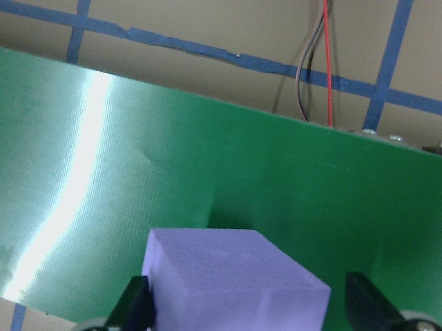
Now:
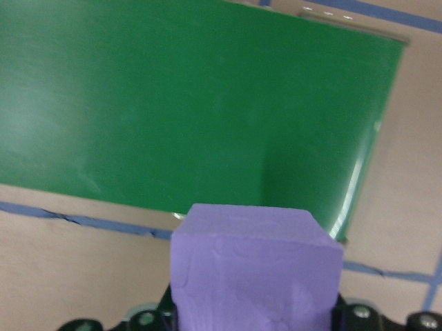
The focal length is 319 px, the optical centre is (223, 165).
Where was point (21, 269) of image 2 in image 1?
out of view
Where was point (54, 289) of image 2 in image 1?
out of view
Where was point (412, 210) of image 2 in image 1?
out of view
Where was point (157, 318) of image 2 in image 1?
on the gripper
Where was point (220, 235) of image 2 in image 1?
moved
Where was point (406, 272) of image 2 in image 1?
out of view
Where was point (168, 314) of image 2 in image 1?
on the gripper
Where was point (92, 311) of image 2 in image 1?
out of view
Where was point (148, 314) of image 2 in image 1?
on the gripper
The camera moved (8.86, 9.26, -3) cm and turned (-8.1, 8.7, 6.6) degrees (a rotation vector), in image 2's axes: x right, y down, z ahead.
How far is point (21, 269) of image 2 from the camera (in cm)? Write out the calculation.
Match in image 1: out of view, so can't triangulate
Estimated depth ~ 32.1 cm
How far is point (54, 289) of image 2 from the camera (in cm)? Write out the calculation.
Match in image 1: out of view, so can't triangulate
Estimated depth ~ 32.8 cm
